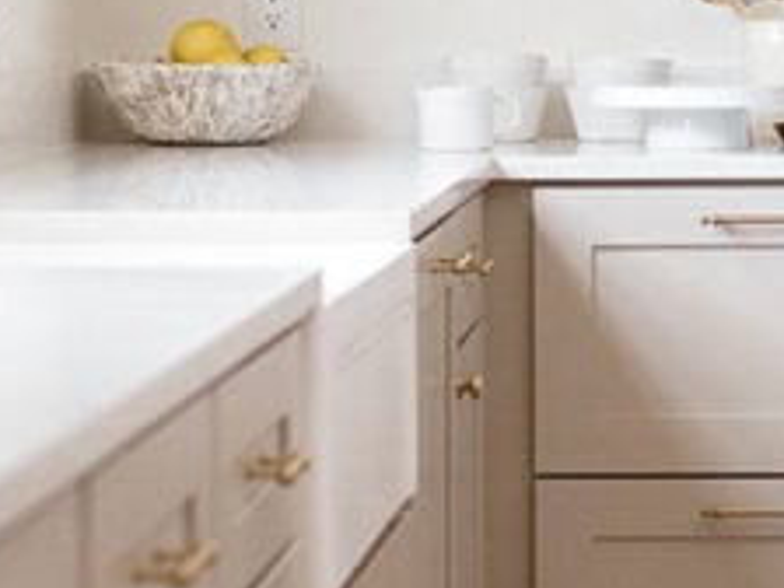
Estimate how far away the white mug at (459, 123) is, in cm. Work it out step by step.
Edges: (416, 118), (493, 118)
Actual span ≈ 9.7 cm
Apparent span = 493 − 416 = 77 px
Focal length ≈ 2720 px
Depth = focal length × actual span ÷ apparent span = 2720 × 9.7 ÷ 77 = 342.6 cm
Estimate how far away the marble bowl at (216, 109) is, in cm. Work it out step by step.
Edges: (89, 83), (314, 86)
Actual span ≈ 29.7 cm
Apparent span = √((314 − 89)² + (86 − 83)²) = 225 px
Depth = focal length × actual span ÷ apparent span = 2720 × 29.7 ÷ 225 = 359.0 cm
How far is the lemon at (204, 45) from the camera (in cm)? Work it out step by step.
Edges: (165, 53), (243, 53)
Actual span ≈ 10.5 cm
Apparent span = 243 − 165 = 78 px
Depth = focal length × actual span ÷ apparent span = 2720 × 10.5 ÷ 78 = 366.2 cm
